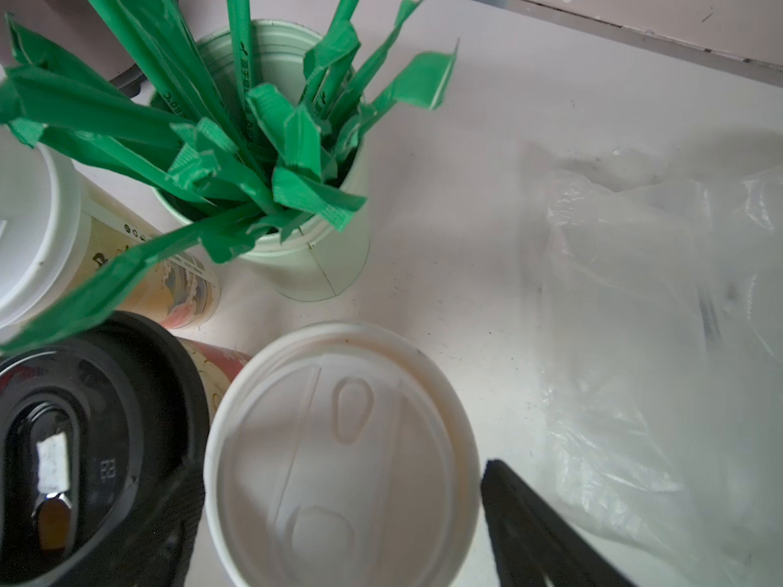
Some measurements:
Q: Measure the gap from the fingertips to the white-lidded cup at pixel (343, 461). Measure in mm.
A: 4 millimetres
Q: Does the hand's line of travel pass the black lid at pixel (76, 435) at a distance of 35 millimetres or less?
A: no
Q: In gripper-forward terms, how far away is the black lid at pixel (76, 435) from the tips, in mm?
A: 11 millimetres
